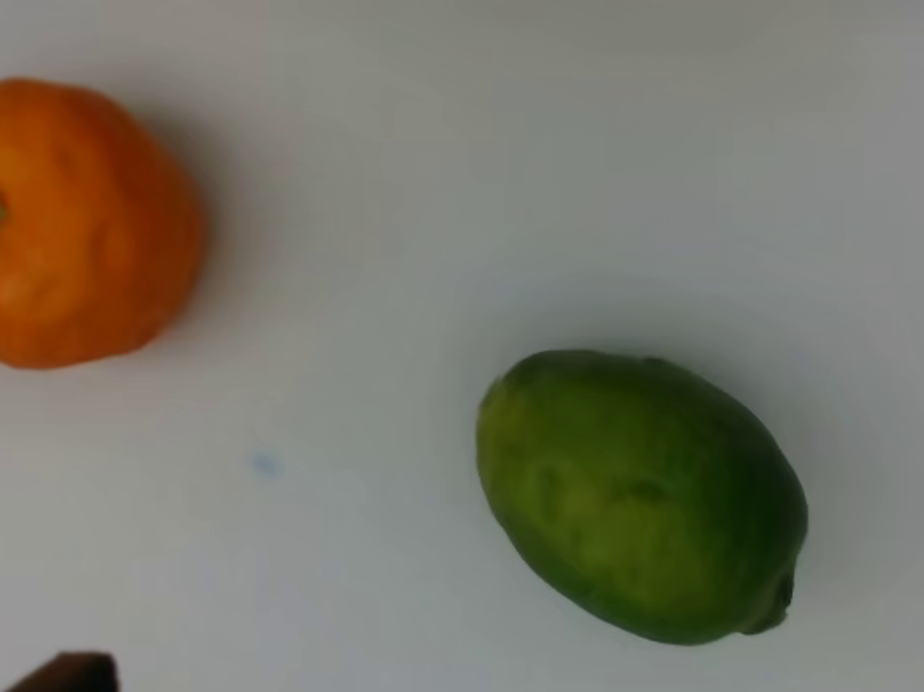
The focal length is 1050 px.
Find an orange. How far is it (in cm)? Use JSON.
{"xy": [63, 218], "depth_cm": 24.0}
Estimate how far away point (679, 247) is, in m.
0.292
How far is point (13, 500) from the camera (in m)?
0.295
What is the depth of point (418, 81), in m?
0.293
